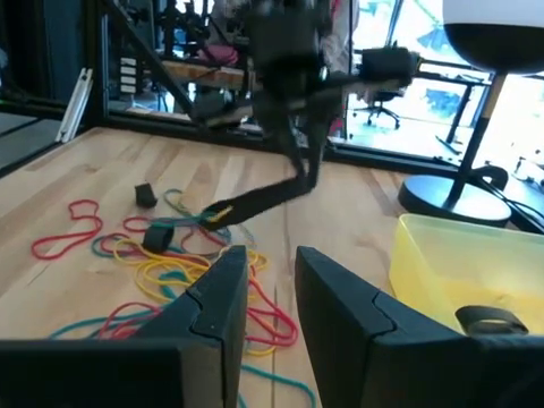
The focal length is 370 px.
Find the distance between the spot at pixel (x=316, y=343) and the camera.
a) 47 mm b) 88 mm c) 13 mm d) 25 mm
b) 88 mm
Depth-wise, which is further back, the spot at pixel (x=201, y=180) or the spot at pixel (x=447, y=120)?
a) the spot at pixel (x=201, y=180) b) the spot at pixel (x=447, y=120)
b) the spot at pixel (x=447, y=120)
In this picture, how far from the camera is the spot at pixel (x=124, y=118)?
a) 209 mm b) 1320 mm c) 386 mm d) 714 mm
d) 714 mm
